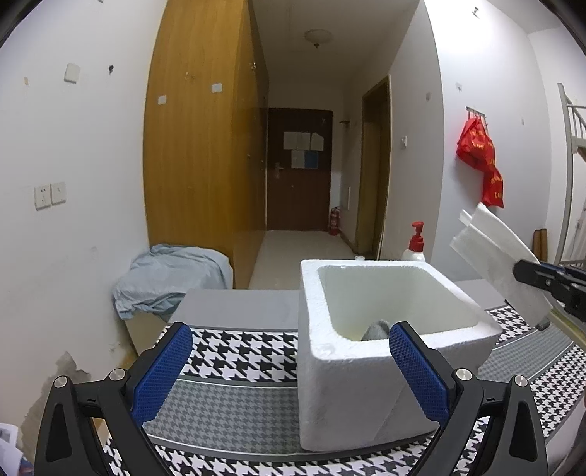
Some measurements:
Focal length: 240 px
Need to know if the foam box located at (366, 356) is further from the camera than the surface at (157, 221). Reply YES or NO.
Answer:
NO
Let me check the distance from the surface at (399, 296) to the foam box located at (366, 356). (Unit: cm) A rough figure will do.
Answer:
19
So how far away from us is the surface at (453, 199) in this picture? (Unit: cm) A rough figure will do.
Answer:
126
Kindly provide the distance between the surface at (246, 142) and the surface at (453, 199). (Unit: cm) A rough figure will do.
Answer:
156
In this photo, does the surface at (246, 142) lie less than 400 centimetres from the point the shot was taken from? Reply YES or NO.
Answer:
YES
